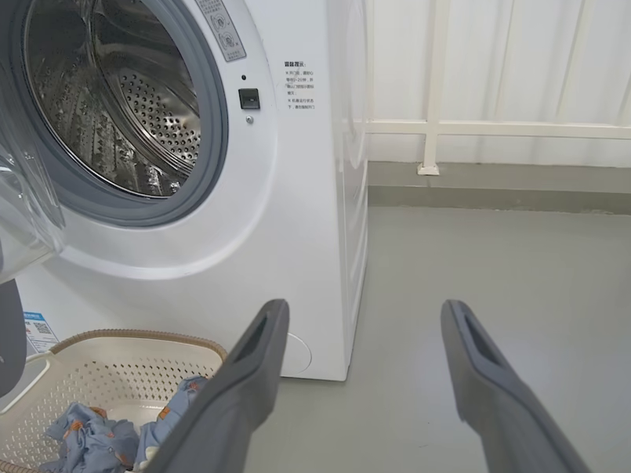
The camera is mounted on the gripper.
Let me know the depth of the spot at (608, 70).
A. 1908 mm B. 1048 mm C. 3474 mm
B.
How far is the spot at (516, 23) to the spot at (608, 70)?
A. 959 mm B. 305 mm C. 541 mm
B.
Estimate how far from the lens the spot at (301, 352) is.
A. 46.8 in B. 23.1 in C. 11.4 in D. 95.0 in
B.
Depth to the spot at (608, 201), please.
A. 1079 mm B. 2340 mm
A.
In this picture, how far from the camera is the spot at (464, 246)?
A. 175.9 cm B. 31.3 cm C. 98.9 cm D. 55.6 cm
C.
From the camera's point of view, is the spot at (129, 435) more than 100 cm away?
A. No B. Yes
A.
